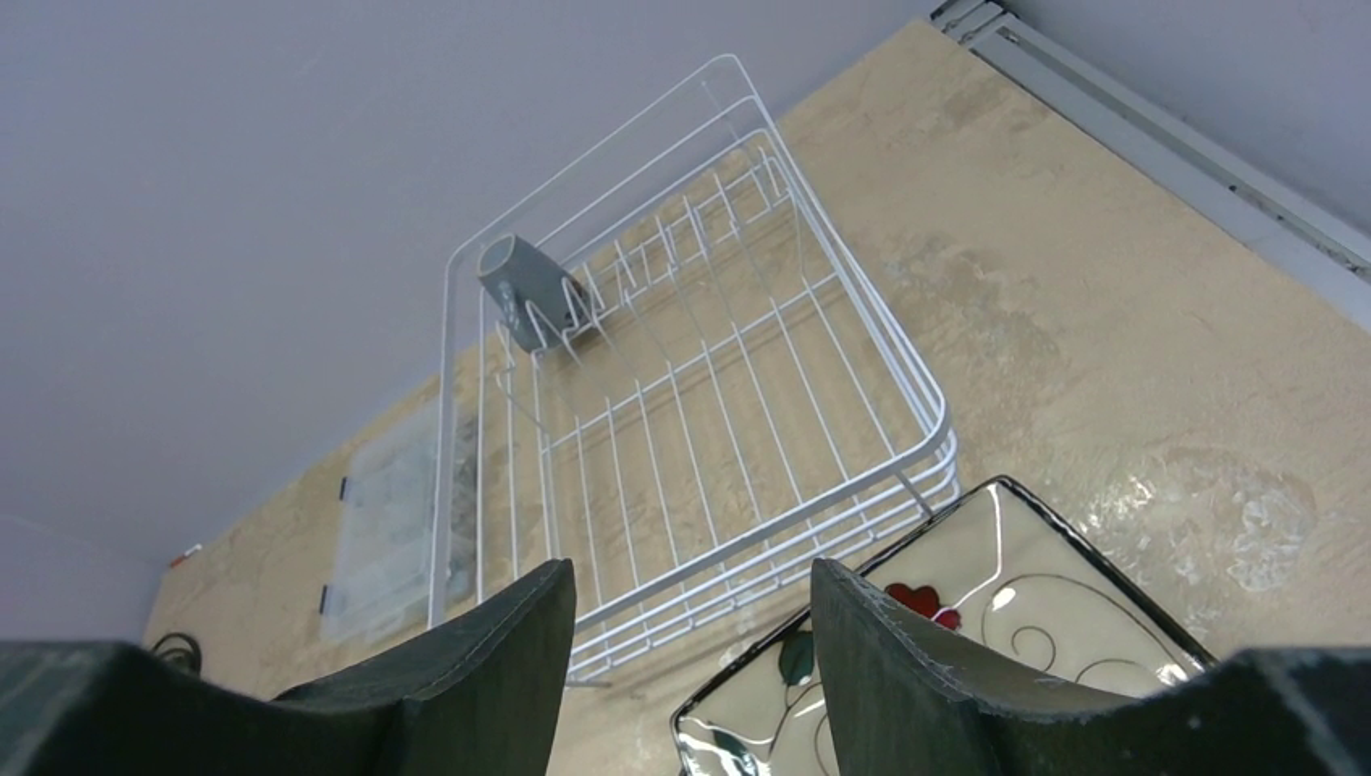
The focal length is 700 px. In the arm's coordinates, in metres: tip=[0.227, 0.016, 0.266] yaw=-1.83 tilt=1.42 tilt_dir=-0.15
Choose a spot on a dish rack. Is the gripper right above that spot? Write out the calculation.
Dish rack: pixel (717, 440)
Where the gripper would land: (997, 758)
Error right in the picture ≈ -0.140 m
Error up in the picture ≈ 0.223 m
Picture right, in the arm's axes = (cos(yaw), sin(yaw)) = (cos(-1.83), sin(-1.83)) = (-0.256, -0.967)
Picture up, in the arm's axes = (-sin(yaw), cos(yaw)) = (0.967, -0.256)
Move = error right * picture right + error up * picture up = -0.140 * (-0.256, -0.967) + 0.223 * (0.967, -0.256) = (0.251, 0.078) m
Target = tip + move = (0.227, 0.016) + (0.251, 0.078) = (0.478, 0.094) m
Distance to move = sqrt(0.251^2 + 0.078^2) = 0.263 m
Lined up (within 0.02 m)? 0.263 >= 0.02, so no
